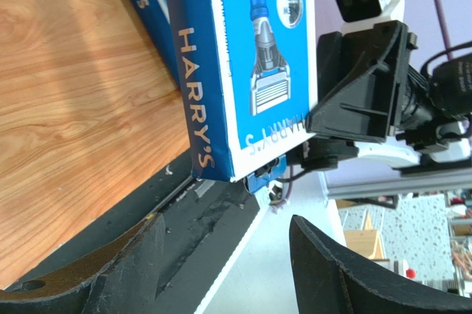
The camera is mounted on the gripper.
Please say distance from gripper finger tip until the box at (243,28). Give it in cm.
Answer: 9.9 cm
